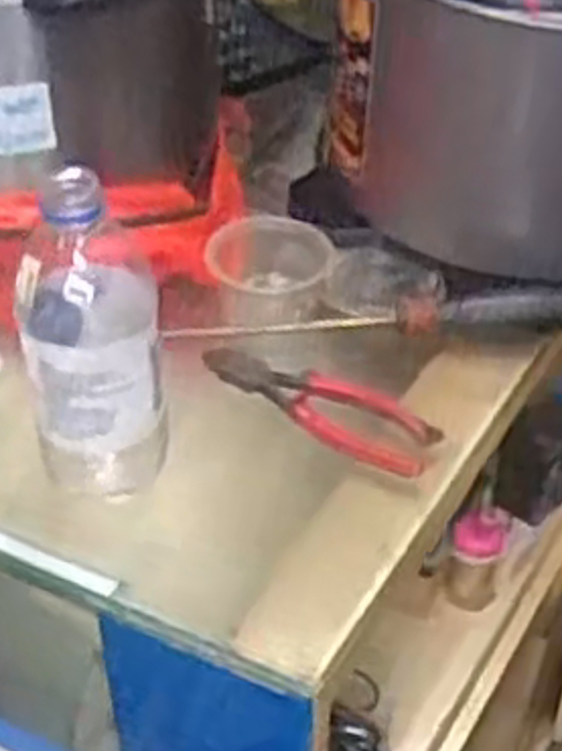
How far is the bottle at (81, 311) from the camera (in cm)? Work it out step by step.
Endpoints: (75, 165), (100, 497)
True size ≈ 16.9 cm
Size in pixels = √((100 - 75)² + (497 - 165)²) = 333 px
Focal length ≈ 1290 px
Distance from the camera = focal length × true size / size in pixels = 1290 × 16.9 / 333 = 65.5 cm
